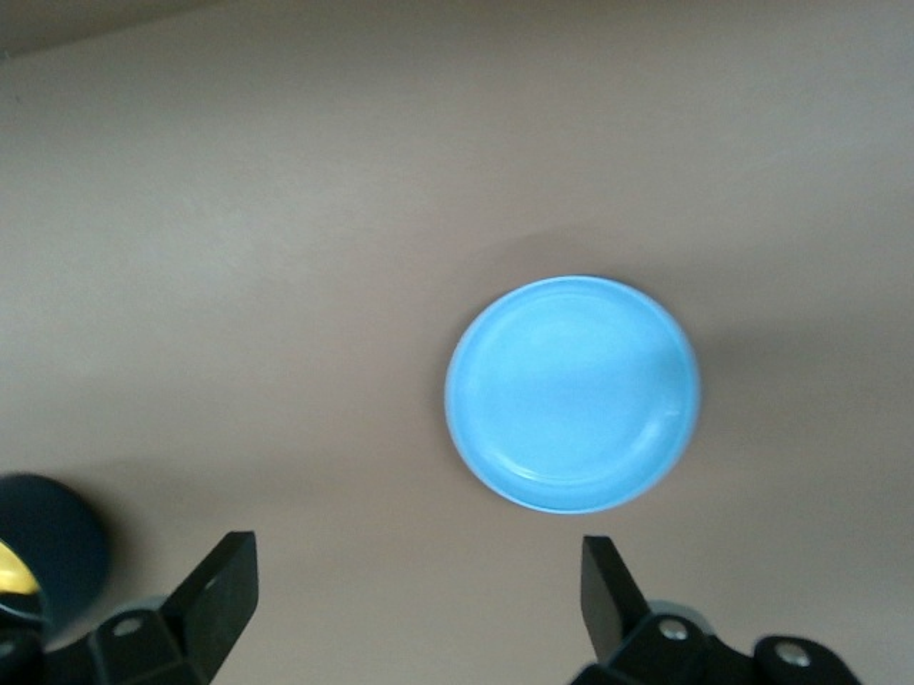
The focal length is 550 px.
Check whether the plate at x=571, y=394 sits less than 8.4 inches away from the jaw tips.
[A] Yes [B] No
[B]
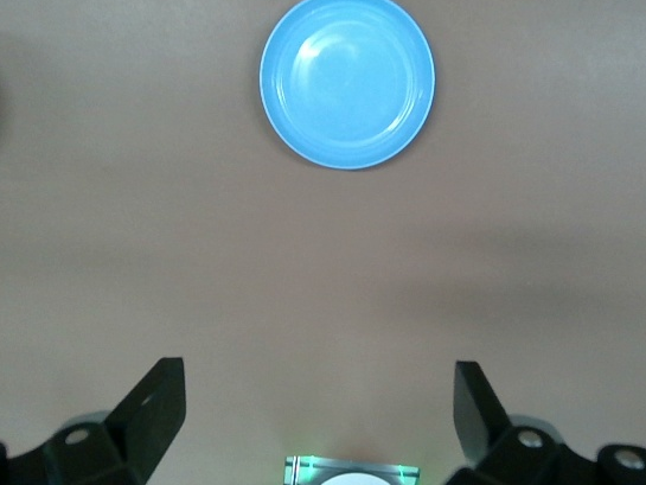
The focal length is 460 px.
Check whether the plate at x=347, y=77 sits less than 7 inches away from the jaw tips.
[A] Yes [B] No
[B]
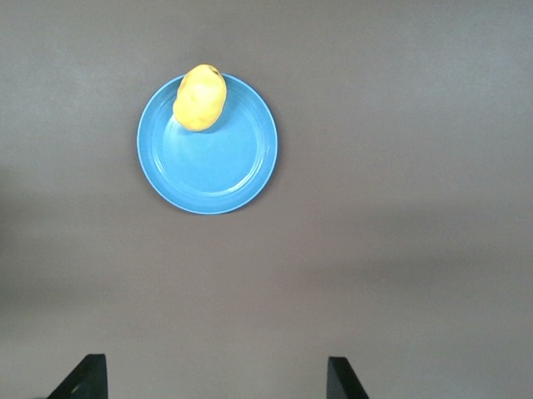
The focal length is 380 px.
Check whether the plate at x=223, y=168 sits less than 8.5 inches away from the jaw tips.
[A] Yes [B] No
[B]
